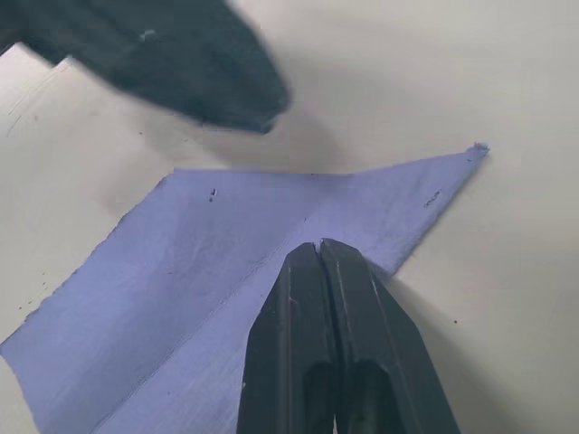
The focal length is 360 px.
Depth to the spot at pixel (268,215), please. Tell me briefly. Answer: That's 11.5 centimetres.
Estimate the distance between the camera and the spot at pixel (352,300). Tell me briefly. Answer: Approximately 6.7 centimetres.
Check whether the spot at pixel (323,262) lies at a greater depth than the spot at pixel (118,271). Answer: no
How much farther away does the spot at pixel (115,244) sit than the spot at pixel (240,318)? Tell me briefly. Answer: 3.3 centimetres, approximately.
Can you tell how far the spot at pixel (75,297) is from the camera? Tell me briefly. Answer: 13.0 centimetres from the camera.
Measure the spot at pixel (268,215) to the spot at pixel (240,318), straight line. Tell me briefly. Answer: 3.3 centimetres or so.
